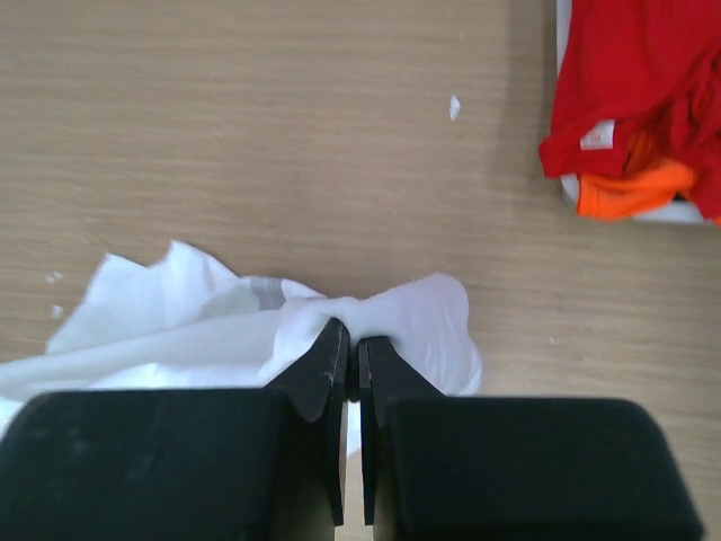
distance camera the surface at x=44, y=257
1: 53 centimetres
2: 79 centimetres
1
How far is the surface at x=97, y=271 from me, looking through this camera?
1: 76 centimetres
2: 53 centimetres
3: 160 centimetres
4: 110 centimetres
2
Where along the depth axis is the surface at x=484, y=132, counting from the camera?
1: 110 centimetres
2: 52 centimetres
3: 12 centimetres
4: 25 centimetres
2
